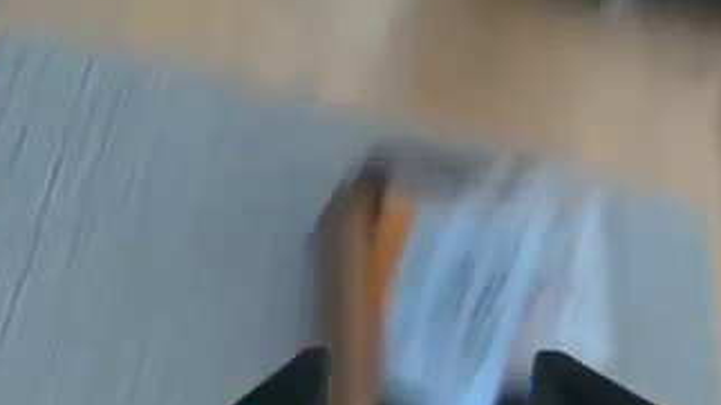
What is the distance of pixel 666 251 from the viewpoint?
1.220ft

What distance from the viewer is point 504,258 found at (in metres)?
0.269

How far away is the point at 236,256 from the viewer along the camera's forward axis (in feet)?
0.984

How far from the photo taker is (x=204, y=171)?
0.314 metres

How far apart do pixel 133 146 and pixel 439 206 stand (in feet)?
0.430

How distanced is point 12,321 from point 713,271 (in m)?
0.329

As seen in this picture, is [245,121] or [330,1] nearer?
[245,121]

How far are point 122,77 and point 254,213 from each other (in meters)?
0.083

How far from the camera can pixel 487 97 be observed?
15.05 inches

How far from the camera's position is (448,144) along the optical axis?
36.1cm

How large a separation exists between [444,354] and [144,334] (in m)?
0.114

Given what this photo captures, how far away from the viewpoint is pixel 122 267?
28.4cm

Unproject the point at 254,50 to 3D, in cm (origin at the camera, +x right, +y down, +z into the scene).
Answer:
(-5.0, -7.1, 35.2)

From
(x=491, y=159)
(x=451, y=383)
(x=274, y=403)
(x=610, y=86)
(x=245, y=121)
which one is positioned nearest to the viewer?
(x=274, y=403)

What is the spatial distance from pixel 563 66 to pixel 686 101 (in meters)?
0.081

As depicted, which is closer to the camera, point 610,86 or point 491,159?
point 491,159

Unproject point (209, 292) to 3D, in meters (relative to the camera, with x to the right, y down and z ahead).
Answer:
(-0.060, 0.036, 0.290)

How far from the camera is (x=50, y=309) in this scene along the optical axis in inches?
10.60

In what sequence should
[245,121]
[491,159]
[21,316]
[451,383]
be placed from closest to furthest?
1. [451,383]
2. [21,316]
3. [245,121]
4. [491,159]

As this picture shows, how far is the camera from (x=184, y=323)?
281mm

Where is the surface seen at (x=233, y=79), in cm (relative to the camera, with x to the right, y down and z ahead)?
(-5.8, -5.5, 34.0)

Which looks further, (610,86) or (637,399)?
(610,86)
